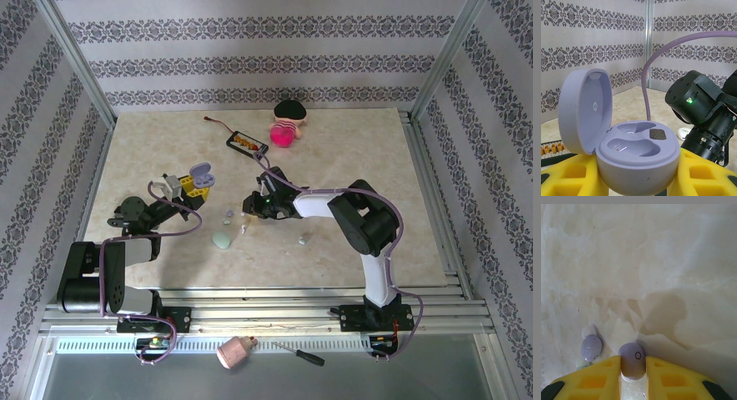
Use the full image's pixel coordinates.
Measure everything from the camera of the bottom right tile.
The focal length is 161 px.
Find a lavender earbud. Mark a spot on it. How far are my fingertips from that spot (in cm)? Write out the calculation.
Where the fingertips would meet: at (634, 364), depth ~ 9.3 cm
Lavender earbud: at (633, 359), depth ~ 8.8 cm
Ahead = object depth - fingertip depth = 8.8 - 9.3 = -0.5 cm
Right of the fingertips ~ -0.1 cm
Down from the fingertips ~ -0.5 cm
Distance = sqrt(ahead**2 + right**2 + down**2) = sqrt((-0.5)**2 + (-0.1)**2 + (-0.5)**2) = 0.7 cm
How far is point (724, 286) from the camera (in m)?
0.06
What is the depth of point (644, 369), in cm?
8.9
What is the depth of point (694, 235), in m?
0.07
